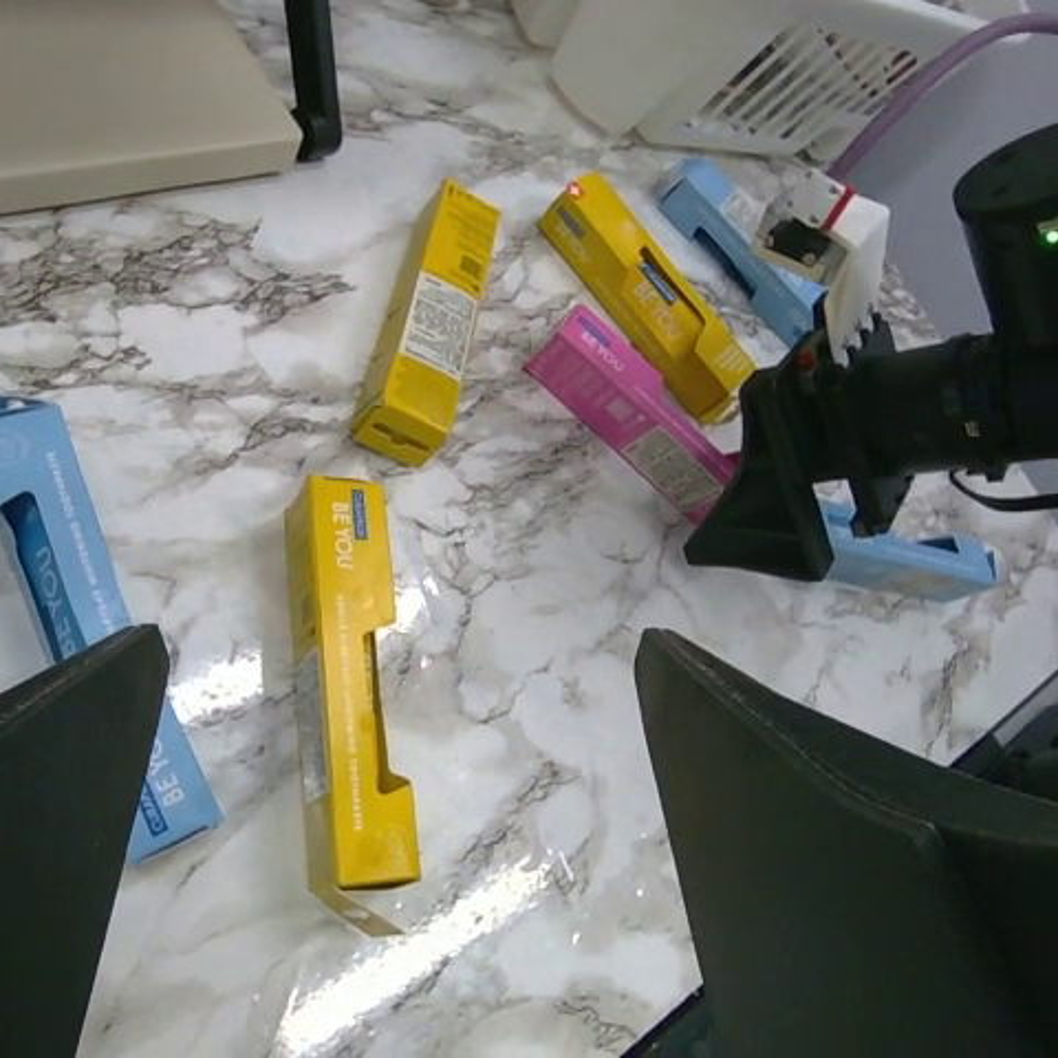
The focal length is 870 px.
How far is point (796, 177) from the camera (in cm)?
73.3
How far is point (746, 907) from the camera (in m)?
0.097
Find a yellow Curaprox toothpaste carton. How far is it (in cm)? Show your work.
Pixel: (602, 241)
Endpoints: (564, 192), (733, 401)
Size in pixels = sqrt((733 - 564)^2 + (401 - 192)^2) = 269 px
True size: about 16.1 cm
Distance = focal length * true size / size in pixels = 870 * 16.1 / 269 = 52.1 cm
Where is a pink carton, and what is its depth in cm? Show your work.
Pixel: (587, 364)
Endpoints: (610, 444), (665, 384)
Size in pixels = sqrt((665 - 610)^2 + (444 - 384)^2) = 81 px
True size: about 4.4 cm
Distance = focal length * true size / size in pixels = 870 * 4.4 / 81 = 47.3 cm
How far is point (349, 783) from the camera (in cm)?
30.7
